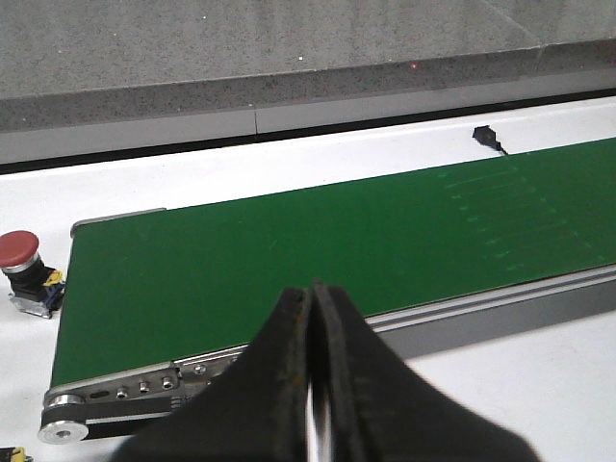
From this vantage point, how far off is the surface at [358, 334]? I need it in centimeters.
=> About 9.1 centimeters from the camera.
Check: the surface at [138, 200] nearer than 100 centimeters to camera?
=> yes
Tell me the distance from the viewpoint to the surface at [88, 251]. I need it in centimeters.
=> 38.4 centimeters or so.
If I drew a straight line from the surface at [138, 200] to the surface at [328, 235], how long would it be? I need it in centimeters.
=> Roughly 24.8 centimeters.
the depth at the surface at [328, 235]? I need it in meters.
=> 0.398 meters, roughly.
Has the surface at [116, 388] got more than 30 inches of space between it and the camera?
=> no
